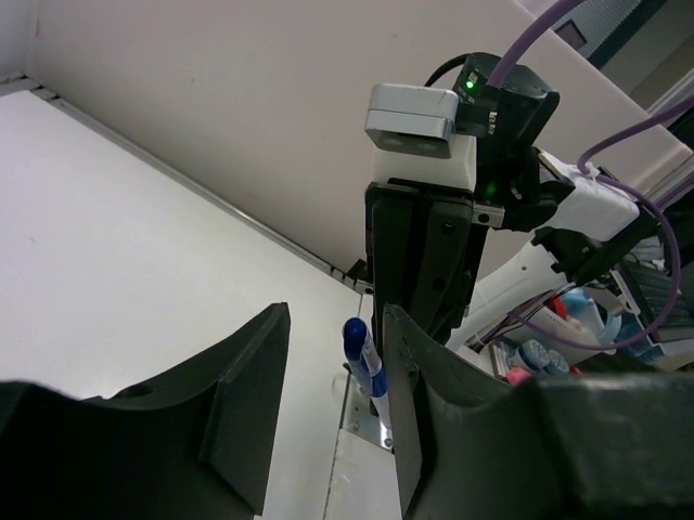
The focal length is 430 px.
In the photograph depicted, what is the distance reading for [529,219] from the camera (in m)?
0.337

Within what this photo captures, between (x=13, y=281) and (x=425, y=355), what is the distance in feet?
1.870

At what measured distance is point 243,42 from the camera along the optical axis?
0.721 metres

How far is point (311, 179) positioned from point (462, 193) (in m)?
0.644

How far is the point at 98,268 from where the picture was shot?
56.5cm

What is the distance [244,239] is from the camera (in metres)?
0.780

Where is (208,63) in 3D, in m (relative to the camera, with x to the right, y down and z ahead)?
(-0.252, -0.349, 0.747)

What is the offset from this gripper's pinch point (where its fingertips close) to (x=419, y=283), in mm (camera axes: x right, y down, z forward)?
(45, -6, 90)

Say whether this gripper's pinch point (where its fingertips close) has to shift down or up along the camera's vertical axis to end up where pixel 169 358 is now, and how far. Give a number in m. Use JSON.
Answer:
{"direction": "down", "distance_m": 0.106}

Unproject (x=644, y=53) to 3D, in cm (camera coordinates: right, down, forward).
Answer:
(201.1, -141.9, 288.2)

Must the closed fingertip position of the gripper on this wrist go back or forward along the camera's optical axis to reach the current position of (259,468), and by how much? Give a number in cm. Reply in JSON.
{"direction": "back", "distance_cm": 4.7}

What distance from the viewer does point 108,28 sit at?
73.3 centimetres

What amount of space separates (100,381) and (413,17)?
67.0 cm

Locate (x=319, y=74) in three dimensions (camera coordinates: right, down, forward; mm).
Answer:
(-55, -324, 735)

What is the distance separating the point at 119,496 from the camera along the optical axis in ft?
0.158

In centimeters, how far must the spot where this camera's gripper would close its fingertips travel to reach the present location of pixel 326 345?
58.4

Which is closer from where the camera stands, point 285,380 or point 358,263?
point 285,380

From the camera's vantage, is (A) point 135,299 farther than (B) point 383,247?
Yes

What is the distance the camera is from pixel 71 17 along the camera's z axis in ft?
2.394

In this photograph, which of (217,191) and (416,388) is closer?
(416,388)

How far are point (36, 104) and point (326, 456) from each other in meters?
0.733

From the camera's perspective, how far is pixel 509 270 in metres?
0.573

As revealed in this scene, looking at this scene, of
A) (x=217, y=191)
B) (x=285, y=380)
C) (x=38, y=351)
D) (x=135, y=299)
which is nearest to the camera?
(x=38, y=351)

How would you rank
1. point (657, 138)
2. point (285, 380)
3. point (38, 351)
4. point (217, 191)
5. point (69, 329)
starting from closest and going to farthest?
1. point (38, 351)
2. point (69, 329)
3. point (285, 380)
4. point (657, 138)
5. point (217, 191)

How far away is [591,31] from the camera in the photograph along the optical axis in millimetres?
2762

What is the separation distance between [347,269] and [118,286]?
502mm

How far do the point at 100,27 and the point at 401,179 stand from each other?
2.511ft
